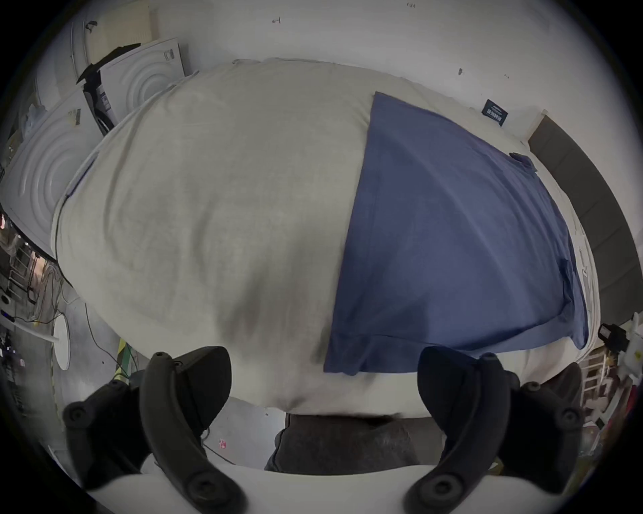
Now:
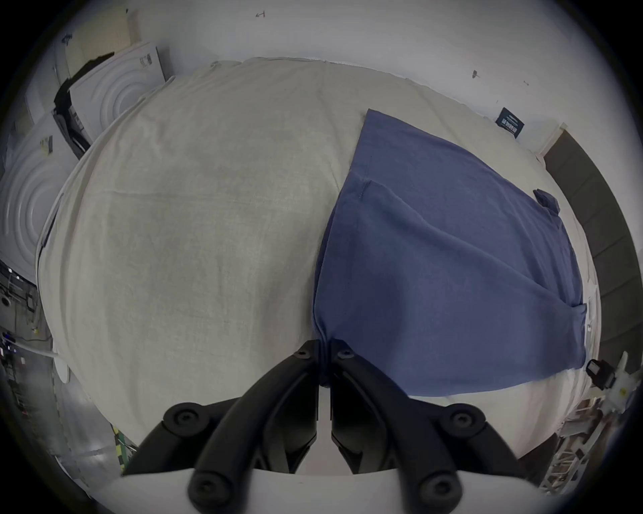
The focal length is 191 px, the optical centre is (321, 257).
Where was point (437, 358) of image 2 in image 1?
[448, 203]
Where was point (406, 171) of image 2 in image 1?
[405, 119]
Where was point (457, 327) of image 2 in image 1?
[456, 191]
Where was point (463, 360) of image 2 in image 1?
[469, 213]
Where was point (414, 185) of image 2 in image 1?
[411, 125]
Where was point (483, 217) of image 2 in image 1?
[461, 148]
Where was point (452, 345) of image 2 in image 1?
[457, 200]
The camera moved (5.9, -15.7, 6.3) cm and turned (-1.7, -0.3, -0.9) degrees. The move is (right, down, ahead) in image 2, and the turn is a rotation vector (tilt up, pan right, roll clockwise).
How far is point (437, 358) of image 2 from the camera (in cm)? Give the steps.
In image 1: (448, 203)
Lens distortion: too large to triangulate
Depth by eye ≈ 12.9 cm
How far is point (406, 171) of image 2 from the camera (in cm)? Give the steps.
In image 1: (405, 119)
Lens distortion: too large to triangulate
Depth by eye ≈ 19.4 cm
